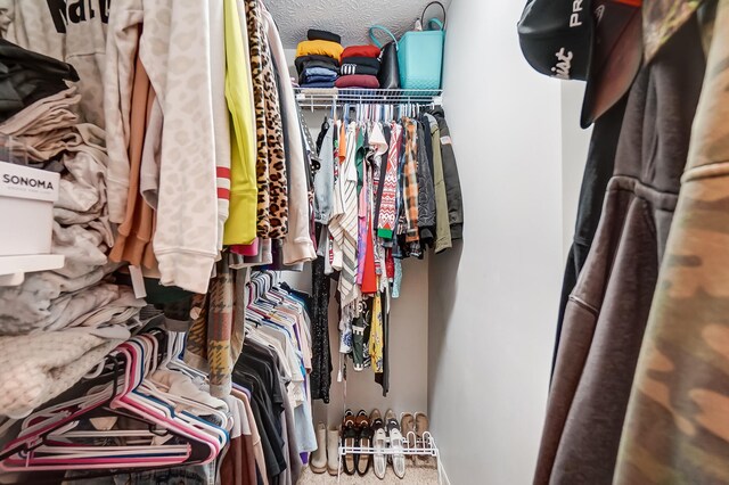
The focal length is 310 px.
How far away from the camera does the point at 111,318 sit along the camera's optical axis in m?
0.53

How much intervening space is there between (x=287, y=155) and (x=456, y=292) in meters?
1.02

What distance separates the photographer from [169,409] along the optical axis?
584 millimetres

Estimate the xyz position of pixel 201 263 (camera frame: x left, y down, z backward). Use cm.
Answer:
(24, 3, -45)

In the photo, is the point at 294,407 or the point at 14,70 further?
the point at 294,407

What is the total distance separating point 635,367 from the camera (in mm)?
299

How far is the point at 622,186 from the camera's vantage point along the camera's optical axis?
1.07ft

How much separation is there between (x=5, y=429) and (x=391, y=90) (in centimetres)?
178

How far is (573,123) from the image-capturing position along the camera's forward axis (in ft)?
2.12

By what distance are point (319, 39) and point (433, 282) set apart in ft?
4.97

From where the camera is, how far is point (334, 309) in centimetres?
194

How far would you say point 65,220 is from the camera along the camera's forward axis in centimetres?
46

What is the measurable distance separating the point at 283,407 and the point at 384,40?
78.3 inches

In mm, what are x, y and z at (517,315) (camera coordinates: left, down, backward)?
(-421, 202, -862)

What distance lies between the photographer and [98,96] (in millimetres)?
585

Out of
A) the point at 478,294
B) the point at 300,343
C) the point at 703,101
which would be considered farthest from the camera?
the point at 300,343

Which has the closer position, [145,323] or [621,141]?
[621,141]

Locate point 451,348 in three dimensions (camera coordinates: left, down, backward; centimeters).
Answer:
(-41, 50, -149)

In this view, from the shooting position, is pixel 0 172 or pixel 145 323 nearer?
pixel 0 172

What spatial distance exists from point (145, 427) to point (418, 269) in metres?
1.60

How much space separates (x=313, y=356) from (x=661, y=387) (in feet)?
5.38

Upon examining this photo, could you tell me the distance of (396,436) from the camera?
1743 millimetres

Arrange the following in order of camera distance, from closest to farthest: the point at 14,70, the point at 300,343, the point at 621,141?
the point at 621,141, the point at 14,70, the point at 300,343
